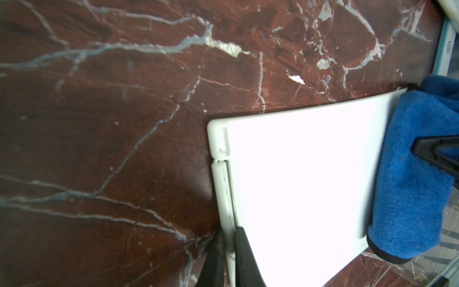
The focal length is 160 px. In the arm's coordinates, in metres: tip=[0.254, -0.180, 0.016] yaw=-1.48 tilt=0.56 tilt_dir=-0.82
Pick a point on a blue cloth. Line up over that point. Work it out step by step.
Blue cloth: pixel (413, 186)
Spot straight below the gripper: (229, 234)
Gap right in the picture ≈ 0.179 m
Gap up in the picture ≈ 0.005 m
Picture right, in the arm's axes = (cos(yaw), sin(yaw)) = (cos(-1.48), sin(-1.48)) = (0.091, -0.996)
Picture up, in the arm's axes = (-sin(yaw), cos(yaw)) = (0.996, 0.091)
Move = gap right * picture right + gap up * picture up = 0.179 * (0.091, -0.996) + 0.005 * (0.996, 0.091) = (0.021, -0.178) m
Target = tip + move = (0.254, -0.180) + (0.021, -0.178) = (0.275, -0.358) m
Distance to move = sqrt(0.021^2 + (-0.178)^2) = 0.179 m
Already lined up (within 0.02 m)? 0.179 >= 0.02, so no
